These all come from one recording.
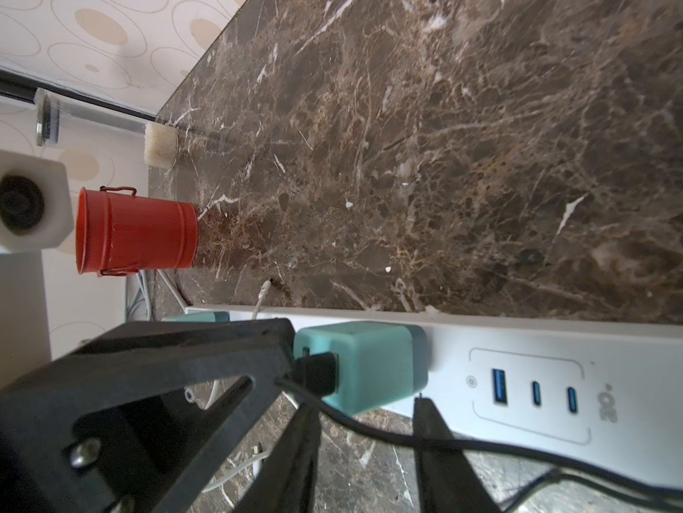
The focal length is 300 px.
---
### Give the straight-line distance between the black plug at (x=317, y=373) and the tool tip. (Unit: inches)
0.9 in

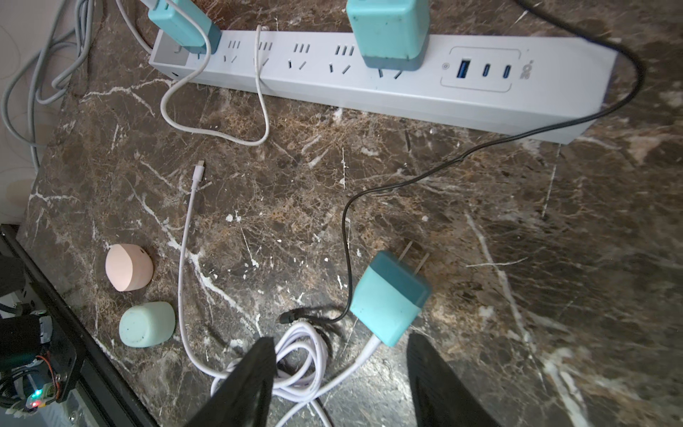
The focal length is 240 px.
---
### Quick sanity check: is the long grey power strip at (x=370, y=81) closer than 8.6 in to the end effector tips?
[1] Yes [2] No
[1]

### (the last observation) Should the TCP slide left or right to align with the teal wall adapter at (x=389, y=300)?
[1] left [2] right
[2]

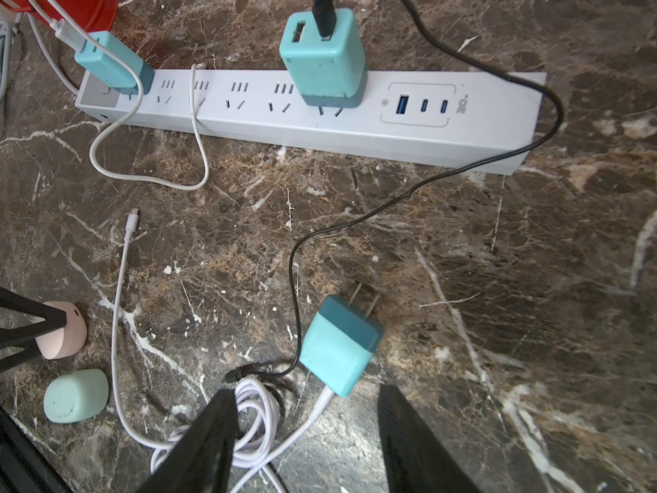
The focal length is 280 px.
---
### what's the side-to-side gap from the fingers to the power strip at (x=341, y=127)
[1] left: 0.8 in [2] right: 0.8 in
[2]

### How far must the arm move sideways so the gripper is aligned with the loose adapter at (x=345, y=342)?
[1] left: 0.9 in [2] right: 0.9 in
[2]

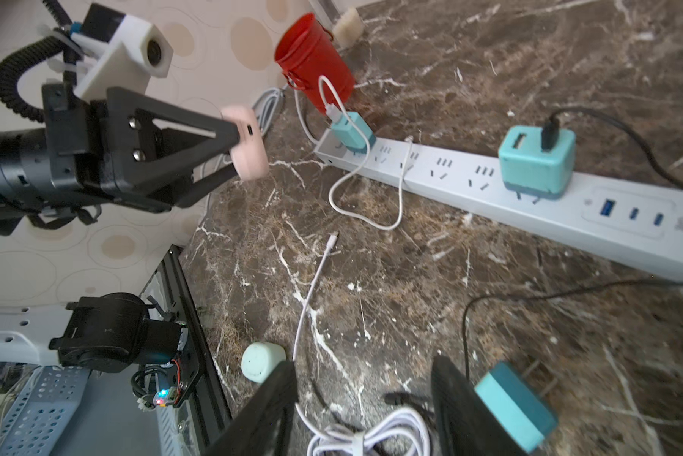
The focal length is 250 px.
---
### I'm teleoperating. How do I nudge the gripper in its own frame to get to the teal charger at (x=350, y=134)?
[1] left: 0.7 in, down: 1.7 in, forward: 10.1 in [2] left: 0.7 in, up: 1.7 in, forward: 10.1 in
[2]

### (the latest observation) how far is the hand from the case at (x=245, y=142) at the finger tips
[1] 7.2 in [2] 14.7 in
[1]

